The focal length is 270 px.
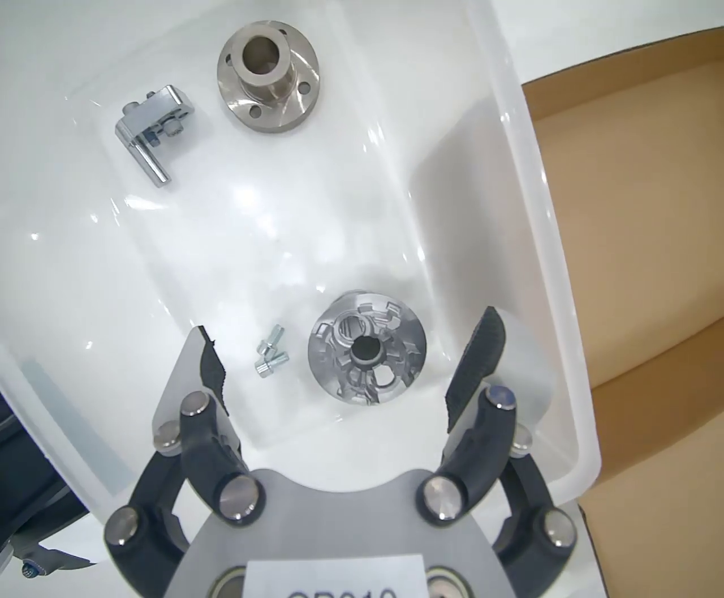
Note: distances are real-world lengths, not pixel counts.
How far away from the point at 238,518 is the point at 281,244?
149 mm

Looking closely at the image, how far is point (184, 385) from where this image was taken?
0.288 ft

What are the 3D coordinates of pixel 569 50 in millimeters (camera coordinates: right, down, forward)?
(139, -159, 155)

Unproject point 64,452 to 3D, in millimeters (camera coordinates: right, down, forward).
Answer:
(-220, 116, 192)

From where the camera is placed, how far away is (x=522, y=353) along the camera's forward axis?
0.084 metres

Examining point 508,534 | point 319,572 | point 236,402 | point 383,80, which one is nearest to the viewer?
point 319,572

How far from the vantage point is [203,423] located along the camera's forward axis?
7.4 centimetres

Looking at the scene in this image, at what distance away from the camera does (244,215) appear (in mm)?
172

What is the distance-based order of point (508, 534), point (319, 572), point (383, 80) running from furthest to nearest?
point (383, 80) → point (508, 534) → point (319, 572)

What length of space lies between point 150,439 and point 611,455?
320mm

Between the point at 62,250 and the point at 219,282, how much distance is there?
10.5 cm

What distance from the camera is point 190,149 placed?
16.1 centimetres

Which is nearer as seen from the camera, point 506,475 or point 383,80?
point 506,475

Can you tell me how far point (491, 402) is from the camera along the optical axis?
74mm

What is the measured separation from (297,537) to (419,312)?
15.7 centimetres

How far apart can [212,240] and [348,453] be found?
18.4 cm

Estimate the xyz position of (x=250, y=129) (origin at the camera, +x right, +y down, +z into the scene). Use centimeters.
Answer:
(-6.3, -10.2, 16.1)

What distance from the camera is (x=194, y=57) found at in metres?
0.149

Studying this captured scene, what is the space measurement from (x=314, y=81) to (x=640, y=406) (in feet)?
0.994

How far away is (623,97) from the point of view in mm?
162

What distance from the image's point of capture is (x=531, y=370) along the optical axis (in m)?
0.082

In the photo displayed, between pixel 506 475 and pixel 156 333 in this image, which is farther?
pixel 156 333

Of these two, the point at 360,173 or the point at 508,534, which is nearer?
the point at 508,534
